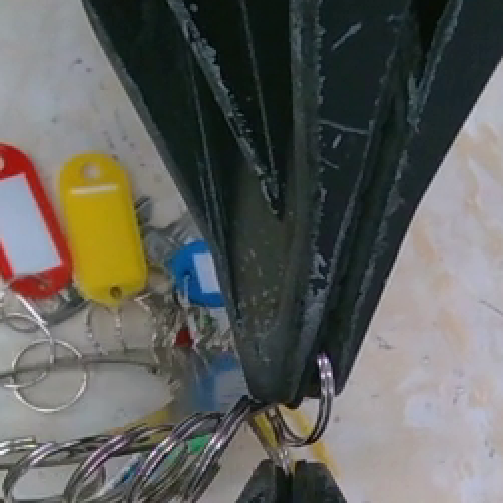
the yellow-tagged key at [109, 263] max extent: 46 millimetres
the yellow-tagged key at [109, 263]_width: 21 millimetres
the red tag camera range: 237 millimetres
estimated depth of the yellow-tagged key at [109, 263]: 242 millimetres
